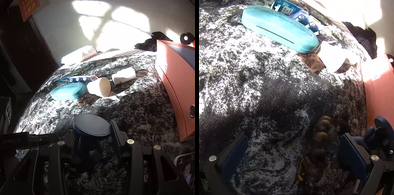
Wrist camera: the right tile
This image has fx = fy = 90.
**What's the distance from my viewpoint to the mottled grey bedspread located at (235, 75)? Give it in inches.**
The mottled grey bedspread located at (235, 75) sits about 5.2 inches away.

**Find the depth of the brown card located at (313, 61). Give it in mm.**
205 millimetres or so.

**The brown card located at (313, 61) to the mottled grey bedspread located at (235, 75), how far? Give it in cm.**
My estimate is 14.3 centimetres.

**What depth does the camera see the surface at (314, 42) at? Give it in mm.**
Its depth is about 186 millimetres.

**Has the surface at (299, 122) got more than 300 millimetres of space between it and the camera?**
no

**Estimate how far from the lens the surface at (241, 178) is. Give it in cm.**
I'd say 10.0 centimetres.

